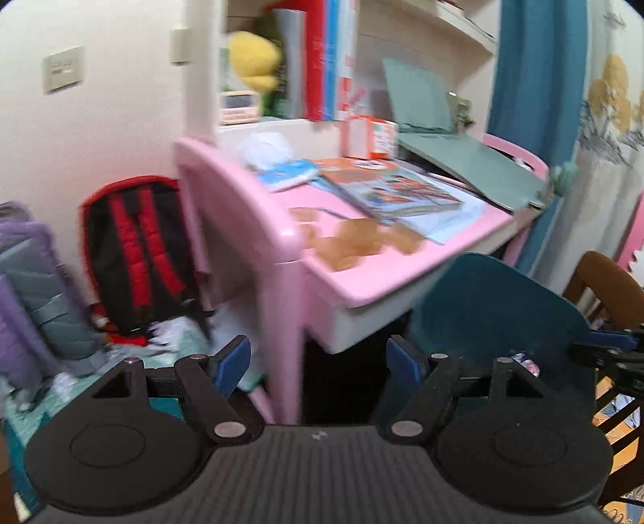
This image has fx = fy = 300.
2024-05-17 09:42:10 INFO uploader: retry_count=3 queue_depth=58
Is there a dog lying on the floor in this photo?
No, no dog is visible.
Which has more distance from the camera: the point at (286, 173) or the red-black backpack at (137, 258)?
the red-black backpack
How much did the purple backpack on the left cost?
Can't tell; the photo doesn't show its price.
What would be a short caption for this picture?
A gripper facing a cluttered pink desk
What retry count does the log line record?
3
